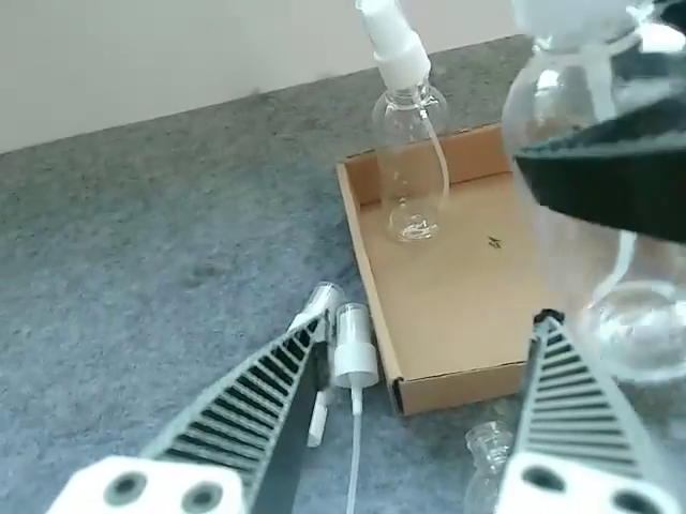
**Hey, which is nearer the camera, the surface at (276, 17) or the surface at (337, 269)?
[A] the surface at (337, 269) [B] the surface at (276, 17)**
[A] the surface at (337, 269)

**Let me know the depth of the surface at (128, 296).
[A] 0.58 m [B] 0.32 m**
[B] 0.32 m

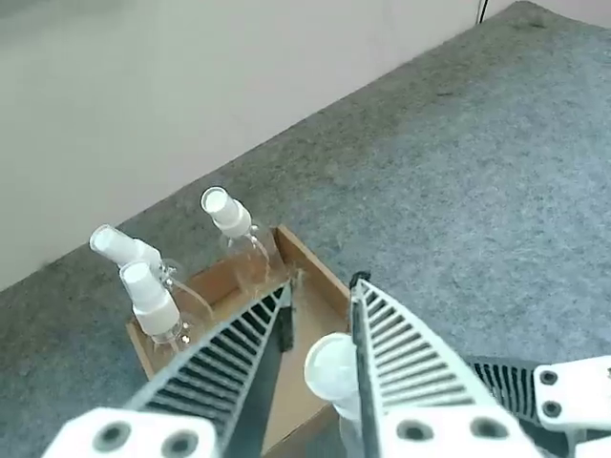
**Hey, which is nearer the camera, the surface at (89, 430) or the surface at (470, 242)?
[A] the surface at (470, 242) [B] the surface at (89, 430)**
[B] the surface at (89, 430)

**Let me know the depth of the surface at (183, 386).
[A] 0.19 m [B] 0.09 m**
[B] 0.09 m

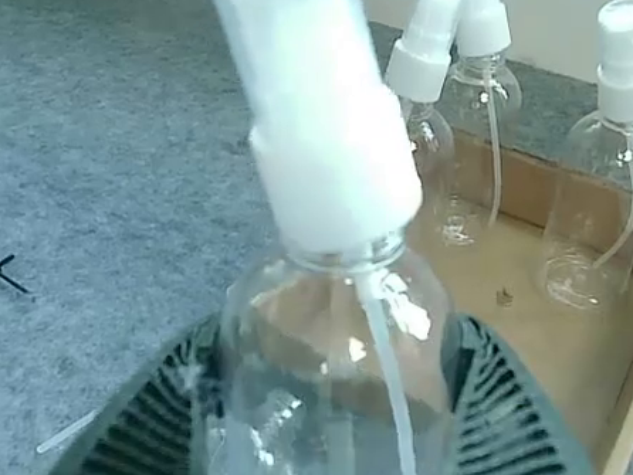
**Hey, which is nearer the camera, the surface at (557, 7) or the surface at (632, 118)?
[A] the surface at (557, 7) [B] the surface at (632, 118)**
[B] the surface at (632, 118)

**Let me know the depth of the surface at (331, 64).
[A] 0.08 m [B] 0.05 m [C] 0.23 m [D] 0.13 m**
[A] 0.08 m

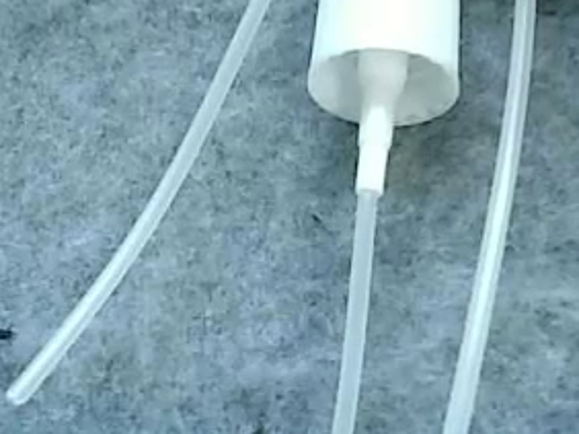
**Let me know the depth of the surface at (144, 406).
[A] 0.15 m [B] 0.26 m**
[A] 0.15 m

